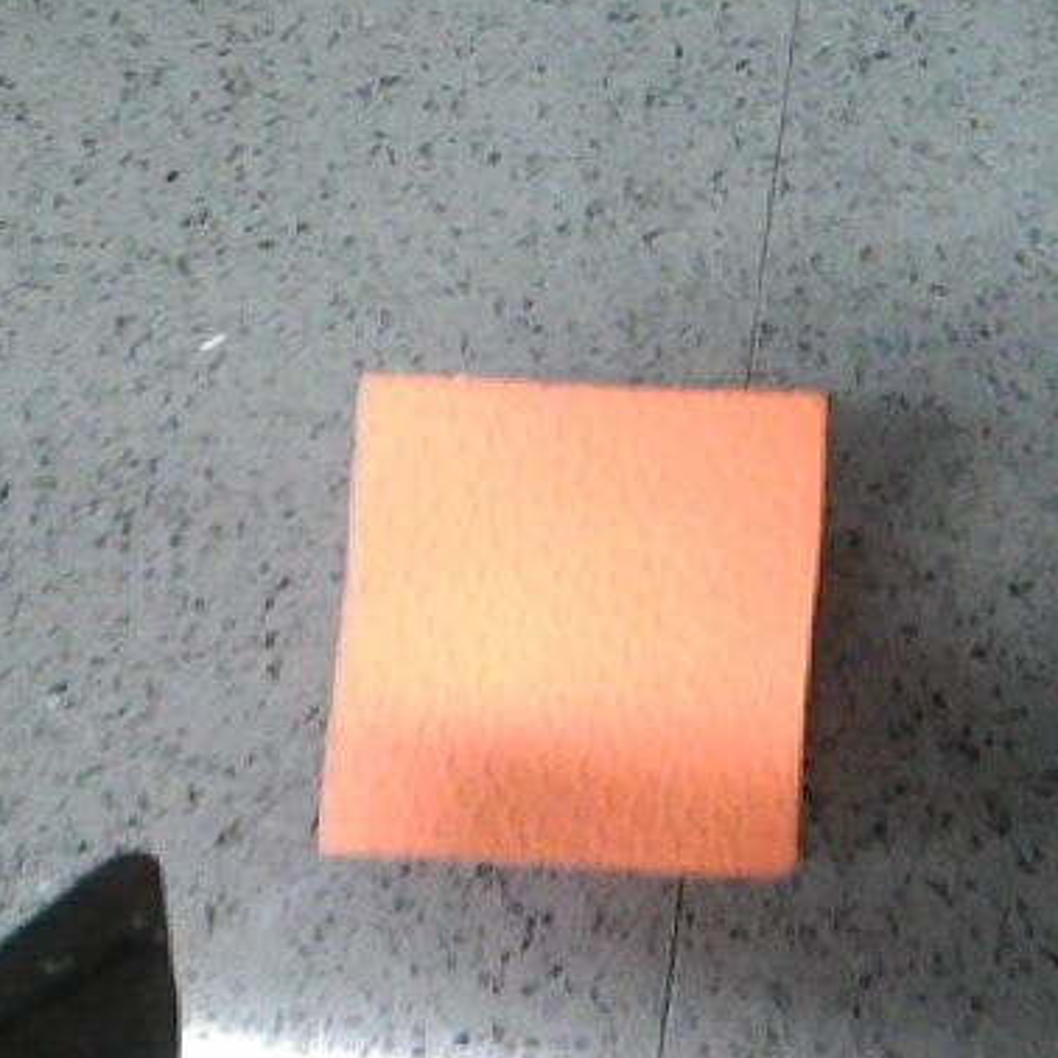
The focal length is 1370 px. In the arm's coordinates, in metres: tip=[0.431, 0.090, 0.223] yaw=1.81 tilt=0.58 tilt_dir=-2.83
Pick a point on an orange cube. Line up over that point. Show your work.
Orange cube: pixel (589, 558)
Going straight down, the gripper lands at: (672, 904)
Offset right in the picture ≈ -0.008 m
Offset up in the picture ≈ 0.044 m
Picture right, in the arm's axes = (cos(yaw), sin(yaw)) = (cos(1.81), sin(1.81)) = (-0.237, 0.972)
Picture up, in the arm's axes = (-sin(yaw), cos(yaw)) = (-0.972, -0.237)
Move = offset right × picture right + offset up × picture up = -0.008 × (-0.237, 0.972) + 0.044 × (-0.972, -0.237) = (-0.041, -0.018) m
Target = tip + move = (0.431, 0.090) + (-0.041, -0.018) = (0.390, 0.072) m
Distance to move = √((-0.041)² + (-0.018)²) = 0.045 m
Lined up before the move (within 0.02 m)? 0.045 ≥ 0.02, so no
